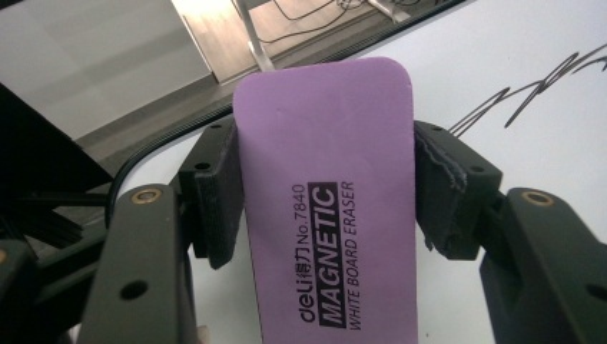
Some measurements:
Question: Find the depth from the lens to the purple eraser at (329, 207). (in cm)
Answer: Roughly 9.4 cm from the viewpoint.

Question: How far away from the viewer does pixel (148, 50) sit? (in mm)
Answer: Maybe 1277 mm.

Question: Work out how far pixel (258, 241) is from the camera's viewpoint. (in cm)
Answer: 10.0 cm from the camera.

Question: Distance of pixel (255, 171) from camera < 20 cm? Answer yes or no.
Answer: yes

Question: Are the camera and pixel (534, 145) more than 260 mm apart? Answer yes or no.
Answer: no

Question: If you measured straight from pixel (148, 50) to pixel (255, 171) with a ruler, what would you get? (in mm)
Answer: Straight line: 1428 mm.

